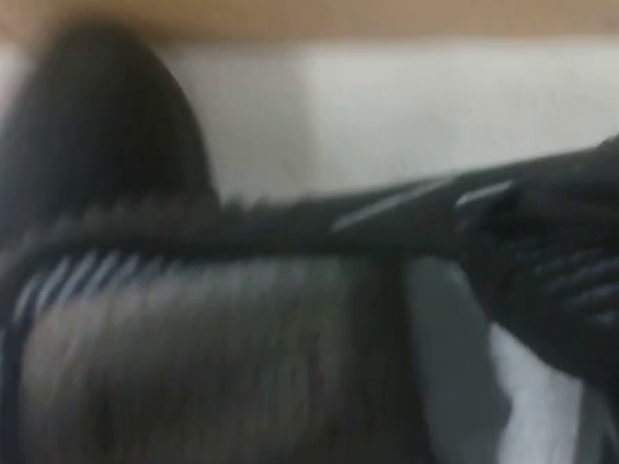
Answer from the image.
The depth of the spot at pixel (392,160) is 33.9 centimetres.
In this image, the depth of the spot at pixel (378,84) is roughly 34.7 centimetres.
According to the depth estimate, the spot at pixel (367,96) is 34.6 centimetres from the camera.
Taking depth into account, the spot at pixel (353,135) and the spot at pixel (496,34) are 6.9 centimetres apart.
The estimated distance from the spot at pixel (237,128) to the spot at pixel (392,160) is 6.5 centimetres.
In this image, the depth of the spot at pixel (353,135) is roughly 34.0 centimetres.
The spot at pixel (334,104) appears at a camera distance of 34.8 centimetres.
